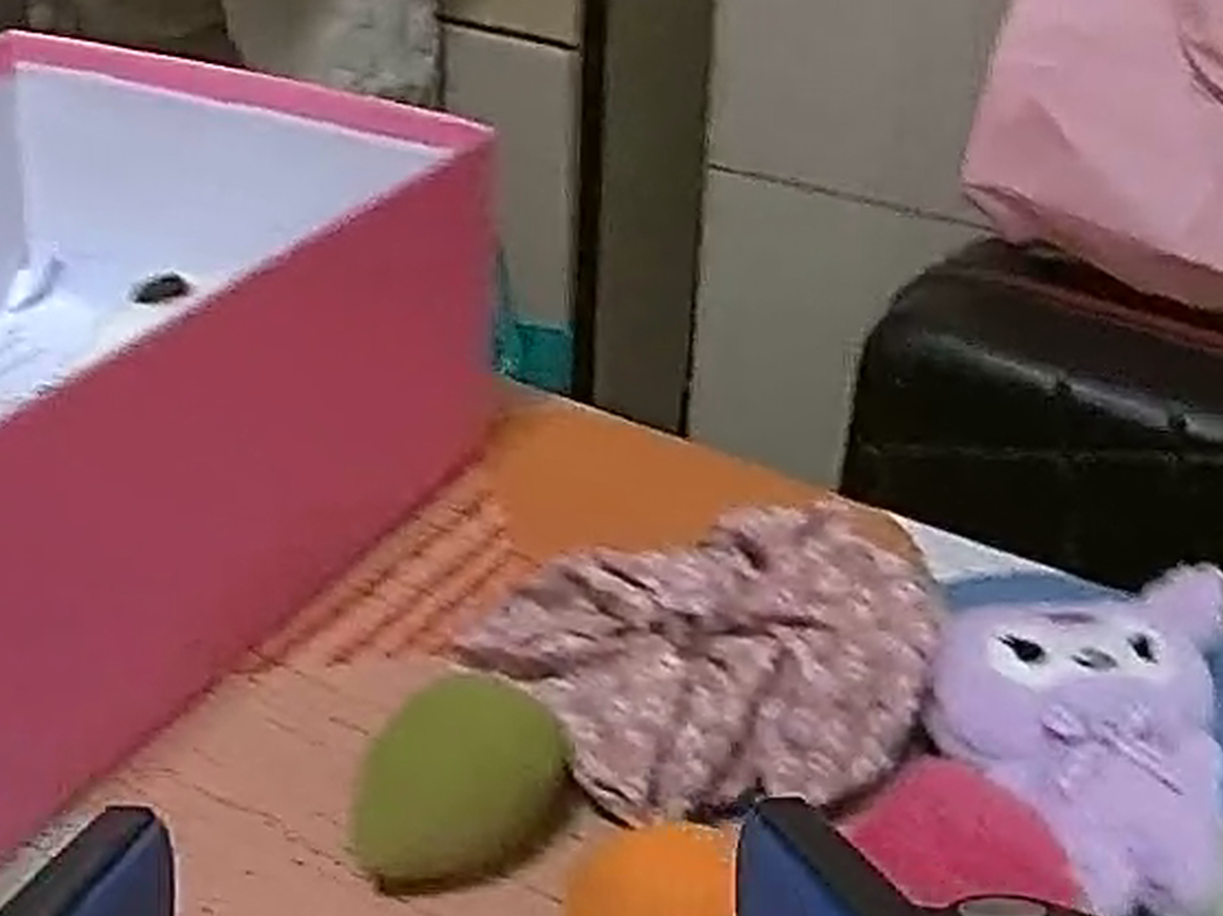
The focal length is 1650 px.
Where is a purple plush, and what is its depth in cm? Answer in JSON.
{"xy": [1092, 732], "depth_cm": 36.2}
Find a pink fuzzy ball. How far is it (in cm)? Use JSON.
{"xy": [956, 838], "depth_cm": 32.3}
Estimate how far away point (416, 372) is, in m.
0.481
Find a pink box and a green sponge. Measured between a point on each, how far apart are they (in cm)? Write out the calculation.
Pink box: at (82, 576), depth ~ 36.7 cm
Green sponge: at (455, 778), depth ~ 36.1 cm
Gap in the image plane ~ 9.6 cm
Depth gap = 36.7 - 36.1 = 0.6 cm
Distance = sqrt(gap in the image plane**2 + depth gap**2) = sqrt(9.6**2 + 0.6**2) = 9.6 cm
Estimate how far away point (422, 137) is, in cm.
49.4
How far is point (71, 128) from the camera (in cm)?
57.4
